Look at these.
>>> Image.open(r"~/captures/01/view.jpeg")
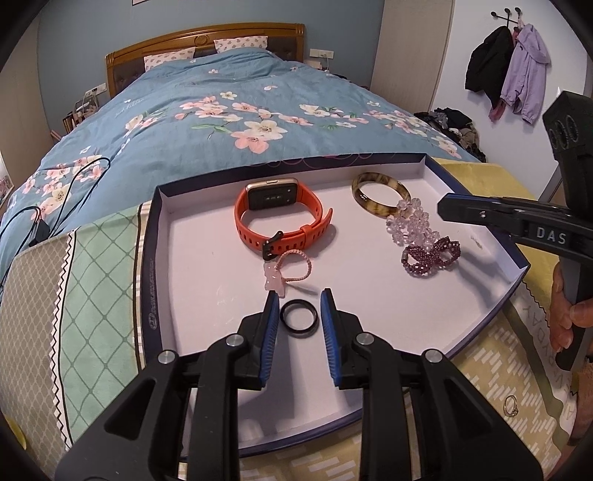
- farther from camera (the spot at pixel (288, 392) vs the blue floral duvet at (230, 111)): blue floral duvet at (230, 111)
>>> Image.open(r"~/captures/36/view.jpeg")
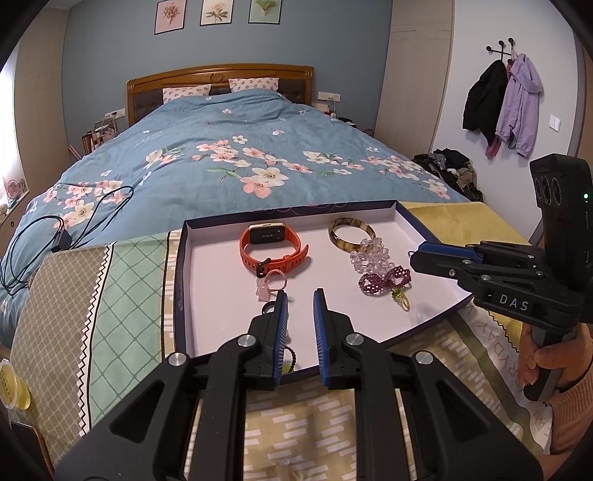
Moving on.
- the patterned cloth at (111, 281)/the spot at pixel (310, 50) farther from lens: spot at pixel (310, 50)
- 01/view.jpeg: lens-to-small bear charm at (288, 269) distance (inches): 6.0
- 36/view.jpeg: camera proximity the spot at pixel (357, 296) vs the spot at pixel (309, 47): spot at pixel (357, 296)
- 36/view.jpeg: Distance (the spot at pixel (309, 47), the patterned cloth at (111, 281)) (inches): 95.5
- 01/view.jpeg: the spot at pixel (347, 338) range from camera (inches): 3.1
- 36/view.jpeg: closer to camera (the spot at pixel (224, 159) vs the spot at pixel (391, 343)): spot at pixel (391, 343)
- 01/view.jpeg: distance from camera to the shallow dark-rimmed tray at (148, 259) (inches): 4.6
